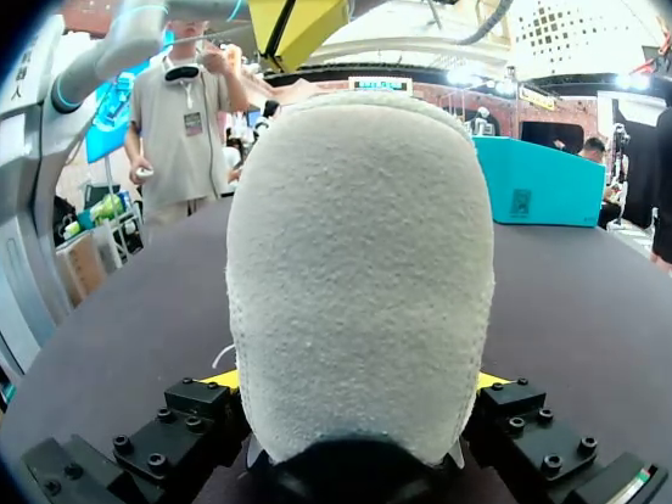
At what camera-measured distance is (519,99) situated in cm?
393.2

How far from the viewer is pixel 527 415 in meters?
0.050

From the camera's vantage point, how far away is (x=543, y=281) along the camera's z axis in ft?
0.637

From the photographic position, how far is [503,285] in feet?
0.652

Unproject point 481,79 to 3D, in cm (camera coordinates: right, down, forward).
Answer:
(320.3, -411.3, 422.5)

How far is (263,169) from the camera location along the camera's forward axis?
2.21 inches

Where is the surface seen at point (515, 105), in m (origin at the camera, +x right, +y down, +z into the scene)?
(3.960, -3.515, 4.078)

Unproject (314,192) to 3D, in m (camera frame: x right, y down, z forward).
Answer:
(-0.004, -0.012, 0.052)

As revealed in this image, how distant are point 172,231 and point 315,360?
55.6 centimetres

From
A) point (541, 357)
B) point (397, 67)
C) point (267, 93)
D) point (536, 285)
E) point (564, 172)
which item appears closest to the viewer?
point (541, 357)

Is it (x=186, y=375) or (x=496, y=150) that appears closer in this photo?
(x=186, y=375)

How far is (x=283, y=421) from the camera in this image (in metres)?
0.051

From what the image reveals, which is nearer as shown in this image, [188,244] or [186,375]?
[186,375]

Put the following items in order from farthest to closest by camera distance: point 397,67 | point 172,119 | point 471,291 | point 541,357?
point 397,67
point 172,119
point 541,357
point 471,291

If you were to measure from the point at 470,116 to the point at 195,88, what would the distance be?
5645 millimetres

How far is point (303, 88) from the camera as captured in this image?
18.244 feet

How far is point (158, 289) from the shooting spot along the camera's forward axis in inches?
9.75

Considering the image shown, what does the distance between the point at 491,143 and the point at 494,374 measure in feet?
1.233

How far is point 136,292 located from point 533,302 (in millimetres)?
424

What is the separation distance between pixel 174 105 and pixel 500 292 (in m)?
1.178

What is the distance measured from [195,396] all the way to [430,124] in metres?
0.099

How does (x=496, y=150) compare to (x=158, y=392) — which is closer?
(x=158, y=392)

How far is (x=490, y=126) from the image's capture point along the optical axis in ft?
11.759
